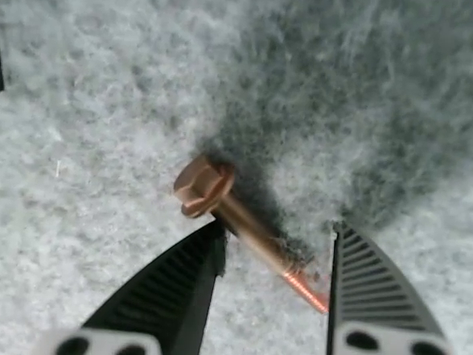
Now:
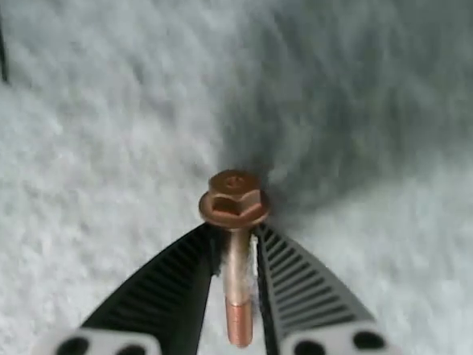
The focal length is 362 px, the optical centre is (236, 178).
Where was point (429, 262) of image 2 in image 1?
hidden
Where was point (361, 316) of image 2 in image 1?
on the gripper
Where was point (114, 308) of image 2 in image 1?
on the gripper
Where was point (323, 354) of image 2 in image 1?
on the gripper
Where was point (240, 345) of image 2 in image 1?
out of view
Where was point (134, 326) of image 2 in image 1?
on the gripper
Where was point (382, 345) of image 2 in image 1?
on the gripper
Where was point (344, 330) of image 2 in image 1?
on the gripper
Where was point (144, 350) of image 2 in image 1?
on the gripper
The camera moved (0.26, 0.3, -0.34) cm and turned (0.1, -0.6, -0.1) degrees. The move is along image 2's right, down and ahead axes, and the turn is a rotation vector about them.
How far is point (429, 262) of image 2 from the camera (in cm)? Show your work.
In image 1: hidden, so can't triangulate
Depth ≈ 12.6 cm
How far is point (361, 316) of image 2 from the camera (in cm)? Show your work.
In image 1: it moves with the camera, so can't triangulate
Depth ≈ 8.0 cm
